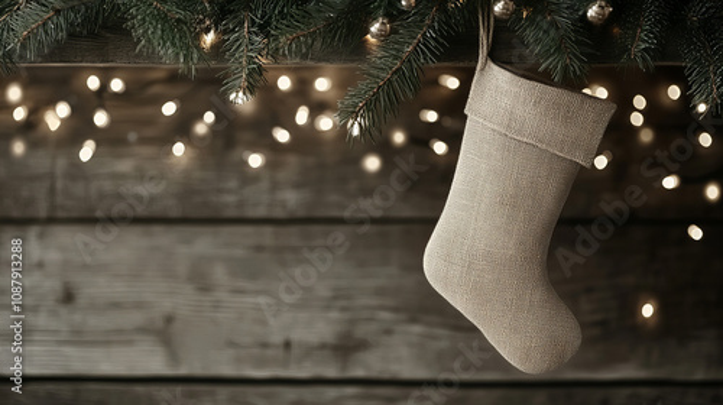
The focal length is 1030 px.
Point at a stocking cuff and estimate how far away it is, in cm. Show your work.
Position in the image: (540, 113)
Edge pixels: (472, 88), (602, 135)
Apparent size = sqrt((602 - 472)^2 + (135 - 88)^2) = 138 px
Real size ≈ 18.0 cm
Depth = focal length * real size / apparent size = 1030 * 18.0 / 138 = 134.3 cm
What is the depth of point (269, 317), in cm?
163.2
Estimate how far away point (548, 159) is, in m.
1.355
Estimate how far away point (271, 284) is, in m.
1.629
